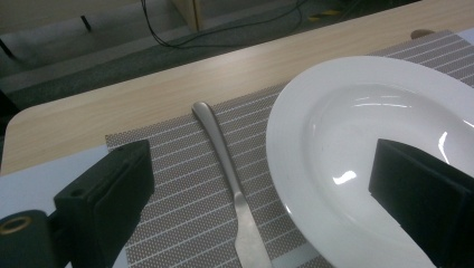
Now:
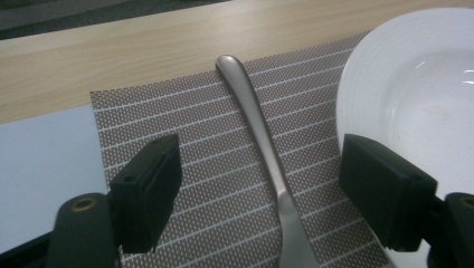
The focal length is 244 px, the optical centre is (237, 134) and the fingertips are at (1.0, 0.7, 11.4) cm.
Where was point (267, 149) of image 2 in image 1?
[227, 165]
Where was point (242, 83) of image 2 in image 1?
[210, 120]
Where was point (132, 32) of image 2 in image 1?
[134, 89]
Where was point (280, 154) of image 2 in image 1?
[238, 168]
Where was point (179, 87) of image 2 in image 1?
[166, 127]
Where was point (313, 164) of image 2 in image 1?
[262, 173]
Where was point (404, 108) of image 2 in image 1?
[325, 128]
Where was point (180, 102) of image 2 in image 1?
[167, 137]
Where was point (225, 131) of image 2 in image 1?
[199, 155]
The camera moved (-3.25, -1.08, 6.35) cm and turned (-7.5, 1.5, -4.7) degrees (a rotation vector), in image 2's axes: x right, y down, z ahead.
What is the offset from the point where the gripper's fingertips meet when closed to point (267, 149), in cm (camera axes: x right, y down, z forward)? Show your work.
In image 1: (227, 165)
Lens distortion: small
Corrected for the turn = (227, 165) rotated by (7.5, -1.5, 4.7) degrees = (220, 132)
Shift in x = 220 - 267 = -47 px
Pixels from centre = 220 - 237 = -17 px
Depth = (focal length × move right - pixels from centre × move ahead) / shift = (244 × (-3.25) - (-17) × 6.35) / (-47) = (-793 - (-107.95)) / (-47) = -685.05 / (-47) = 14.6 cm
Right of the camera = (x - centre x) × depth / focal length = (267 - 237) × 14.6 / 244 = 1.8 cm
Down from the camera = (y - centre y) × depth / focal length = (149 - 134) × 14.6 / 244 = 0.9 cm
Offset = (right, down, depth) - fingertips = (1.8, 0.9, 14.6) - (1.0, 0.7, 11.4) = (0.8, 0.2, 3.2) cm
Between the fingers? no
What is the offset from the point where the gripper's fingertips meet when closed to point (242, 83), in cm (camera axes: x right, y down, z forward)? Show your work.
In image 1: (210, 120)
Lens distortion: small
Corrected for the turn = (210, 120) rotated by (7.5, -1.5, 4.7) degrees = (206, 85)
Shift in x = 206 - 242 = -36 px
Pixels from centre = 206 - 237 = -31 px
Depth = (focal length × move right - pixels from centre × move ahead) / shift = (244 × (-3.25) - (-31) × 6.35) / (-36) = (-793 - (-196.85)) / (-36) = -596.15 / (-36) = 16.6 cm
Right of the camera = (x - centre x) × depth / focal length = (242 - 237) × 16.6 / 244 = 0.3 cm
Down from the camera = (y - centre y) × depth / focal length = (83 - 134) × 16.6 / 244 = -3.5 cm
Offset = (right, down, depth) - fingertips = (0.3, -3.5, 16.6) - (1.0, 0.7, 11.4) = (-0.7, -4.2, 5.2) cm
Between the fingers? no
